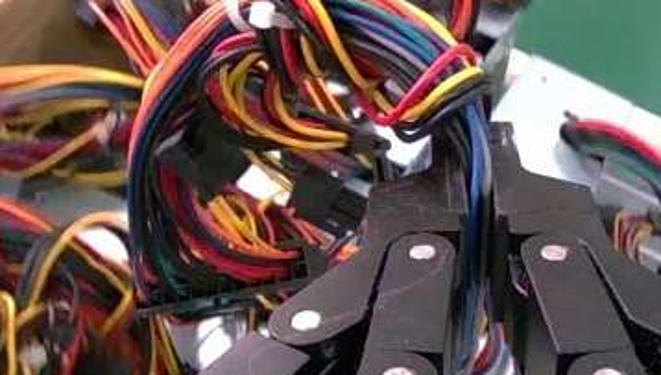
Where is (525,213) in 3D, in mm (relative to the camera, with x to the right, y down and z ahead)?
(32, 4, 128)

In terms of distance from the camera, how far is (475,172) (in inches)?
5.61

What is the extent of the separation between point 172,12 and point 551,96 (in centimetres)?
19.8

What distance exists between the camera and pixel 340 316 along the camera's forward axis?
0.349 feet

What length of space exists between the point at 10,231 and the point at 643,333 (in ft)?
0.642

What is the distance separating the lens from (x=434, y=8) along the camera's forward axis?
17.25 inches

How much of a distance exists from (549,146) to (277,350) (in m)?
0.322

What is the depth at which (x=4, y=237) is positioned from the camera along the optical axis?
243 mm

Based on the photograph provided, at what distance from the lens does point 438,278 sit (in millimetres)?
112

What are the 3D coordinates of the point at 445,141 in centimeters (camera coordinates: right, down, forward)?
(2.2, -0.9, 14.9)

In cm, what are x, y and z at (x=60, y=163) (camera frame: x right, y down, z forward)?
(-11.3, -1.1, 35.5)

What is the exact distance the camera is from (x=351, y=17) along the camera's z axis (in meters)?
0.146

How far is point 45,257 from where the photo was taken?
9.39 inches

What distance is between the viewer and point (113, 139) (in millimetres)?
365

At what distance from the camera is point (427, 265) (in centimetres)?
11.5
